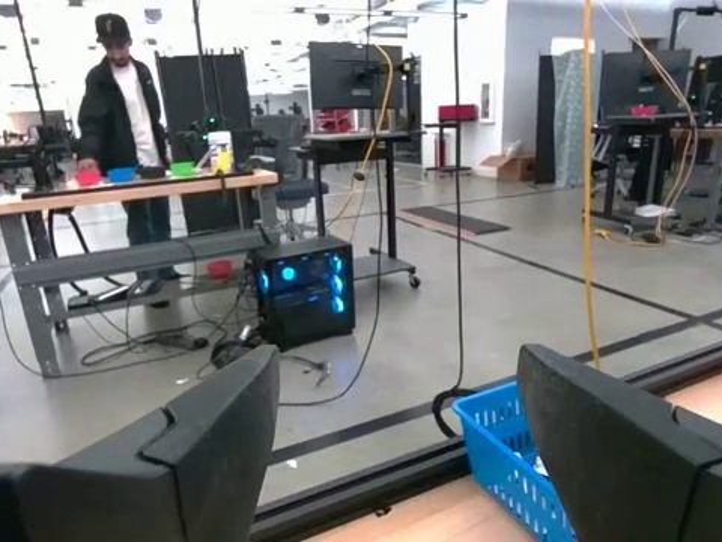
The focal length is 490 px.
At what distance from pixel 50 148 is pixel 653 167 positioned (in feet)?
11.788

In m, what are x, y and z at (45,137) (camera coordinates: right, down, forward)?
(-1.554, -0.656, 2.355)

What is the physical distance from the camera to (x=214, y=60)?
9.467 ft

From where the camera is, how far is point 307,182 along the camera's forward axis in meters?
2.563

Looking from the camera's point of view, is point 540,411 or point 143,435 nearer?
point 143,435

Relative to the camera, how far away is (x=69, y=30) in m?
3.502

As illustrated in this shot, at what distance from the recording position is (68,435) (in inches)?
58.10

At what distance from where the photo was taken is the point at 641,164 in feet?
11.193

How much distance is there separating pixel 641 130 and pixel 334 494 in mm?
3643

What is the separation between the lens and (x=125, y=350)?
2.014 metres

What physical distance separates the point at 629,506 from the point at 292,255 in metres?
1.920

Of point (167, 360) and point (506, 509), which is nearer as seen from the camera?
point (506, 509)

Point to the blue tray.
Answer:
[510,449]

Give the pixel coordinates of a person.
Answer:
(125,128)

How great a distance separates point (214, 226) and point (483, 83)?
301.2cm

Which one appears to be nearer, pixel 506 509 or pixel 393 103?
pixel 506 509

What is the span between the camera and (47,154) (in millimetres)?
2257

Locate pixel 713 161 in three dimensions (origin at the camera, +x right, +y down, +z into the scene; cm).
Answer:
(218.4, -67.5, 303.6)

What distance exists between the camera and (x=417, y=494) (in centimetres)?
31.4
